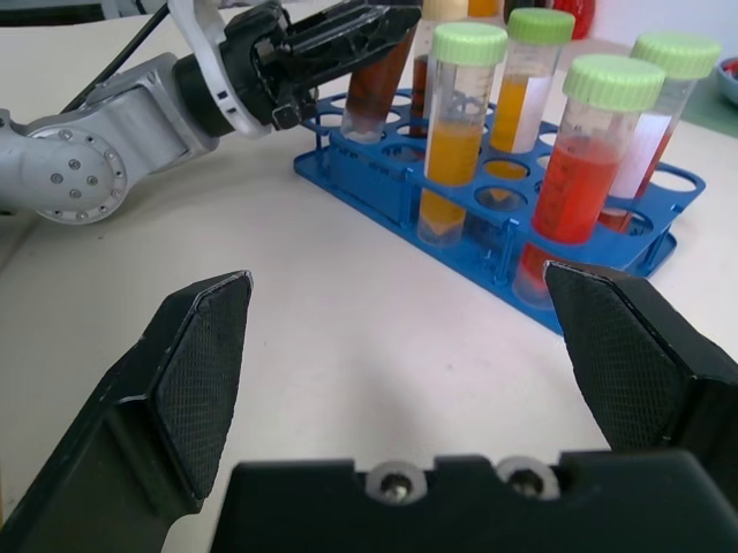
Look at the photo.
Which is more close to camera, the spot at pixel 180,442 or the spot at pixel 603,139?
the spot at pixel 180,442

What margin of depth does the spot at pixel 715,301 have over the spot at pixel 155,470?
183 mm

Could you estimate how far the spot at pixel 617,62 is from the camera?
179 mm

Who is nearer to the camera, the spot at pixel 118,264 or the spot at pixel 283,394?
the spot at pixel 283,394

